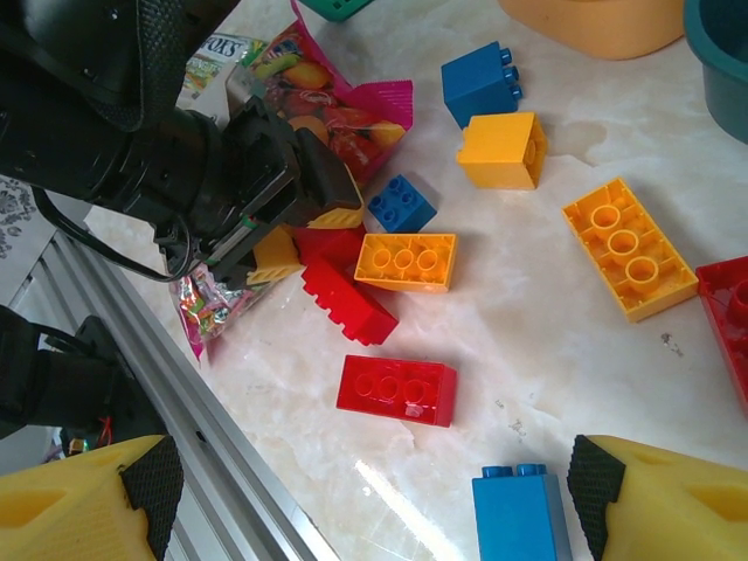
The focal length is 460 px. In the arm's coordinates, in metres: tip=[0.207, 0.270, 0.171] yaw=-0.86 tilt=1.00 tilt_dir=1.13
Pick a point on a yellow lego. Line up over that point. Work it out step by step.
Yellow lego: pixel (645, 274)
Where the gripper would land: (537, 475)
Error right in the picture ~ 0.058 m
Error up in the picture ~ 0.084 m
Picture right, in the arm's axes = (cos(yaw), sin(yaw)) = (cos(-0.86), sin(-0.86)) = (0.652, -0.758)
Picture up, in the arm's axes = (-sin(yaw), cos(yaw)) = (0.758, 0.652)
Move = error right * picture right + error up * picture up = 0.058 * (0.652, -0.758) + 0.084 * (0.758, 0.652) = (0.101, 0.011) m
Goal = tip + move = (0.207, 0.270) + (0.101, 0.011) = (0.308, 0.281) m
Distance to move = sqrt(0.101**2 + 0.011**2) = 0.102 m
Lined up already (within 0.02 m)? 0.102 >= 0.02, so no
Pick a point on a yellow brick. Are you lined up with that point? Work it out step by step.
Yellow brick: pixel (395, 262)
Where the gripper would land: (537, 475)
Error right in the picture ~ -0.068 m
Error up in the picture ~ 0.122 m
Picture right, in the arm's axes = (cos(yaw), sin(yaw)) = (cos(-0.86), sin(-0.86)) = (0.652, -0.758)
Picture up, in the arm's axes = (-sin(yaw), cos(yaw)) = (0.758, 0.652)
Move = error right * picture right + error up * picture up = -0.068 * (0.652, -0.758) + 0.122 * (0.758, 0.652) = (0.048, 0.131) m
Goal = tip + move = (0.207, 0.270) + (0.048, 0.131) = (0.255, 0.401) m
Distance to move = sqrt(0.048**2 + 0.131**2) = 0.140 m
Lined up (within 0.02 m)? 0.140 >= 0.02, so no
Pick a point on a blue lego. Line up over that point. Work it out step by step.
Blue lego: pixel (479, 81)
Where the gripper would land: (537, 475)
Error right in the picture ~ 0.000 m
Error up in the picture ~ 0.222 m
Picture right, in the arm's axes = (cos(yaw), sin(yaw)) = (cos(-0.86), sin(-0.86)) = (0.652, -0.758)
Picture up, in the arm's axes = (-sin(yaw), cos(yaw)) = (0.758, 0.652)
Move = error right * picture right + error up * picture up = 0.000 * (0.652, -0.758) + 0.222 * (0.758, 0.652) = (0.168, 0.145) m
Goal = tip + move = (0.207, 0.270) + (0.168, 0.145) = (0.375, 0.415) m
Distance to move = sqrt(0.168**2 + 0.145**2) = 0.222 m
Lined up already (within 0.02 m)? 0.222 >= 0.02, so no
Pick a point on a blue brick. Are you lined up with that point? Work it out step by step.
Blue brick: pixel (401, 209)
Where the gripper would land: (537, 475)
Error right in the picture ~ -0.064 m
Error up in the picture ~ 0.158 m
Picture right, in the arm's axes = (cos(yaw), sin(yaw)) = (cos(-0.86), sin(-0.86)) = (0.652, -0.758)
Picture up, in the arm's axes = (-sin(yaw), cos(yaw)) = (0.758, 0.652)
Move = error right * picture right + error up * picture up = -0.064 * (0.652, -0.758) + 0.158 * (0.758, 0.652) = (0.078, 0.152) m
Goal = tip + move = (0.207, 0.270) + (0.078, 0.152) = (0.285, 0.422) m
Distance to move = sqrt(0.078**2 + 0.152**2) = 0.171 m
Lined up (within 0.02 m)? 0.171 >= 0.02, so no
